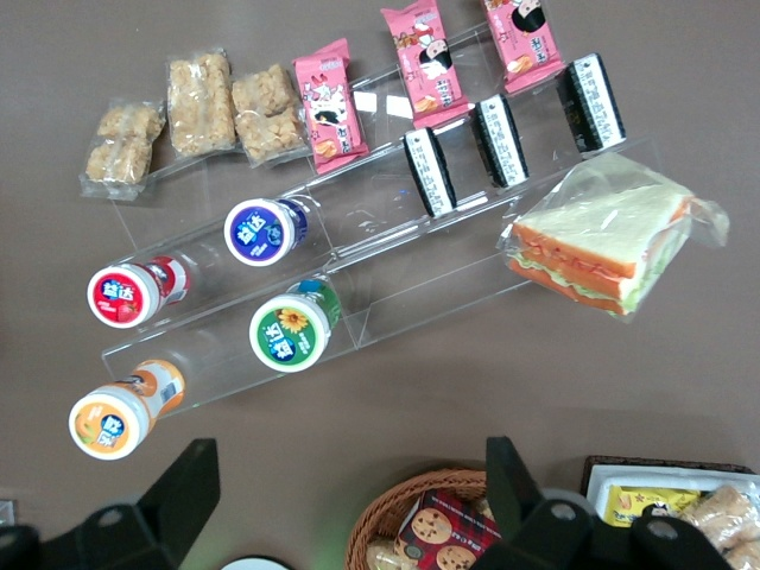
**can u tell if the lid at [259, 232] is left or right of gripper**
left

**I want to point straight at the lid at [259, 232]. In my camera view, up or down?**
up

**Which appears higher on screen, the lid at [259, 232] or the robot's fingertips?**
the lid at [259, 232]

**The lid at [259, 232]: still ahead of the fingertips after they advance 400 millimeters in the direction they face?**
nope

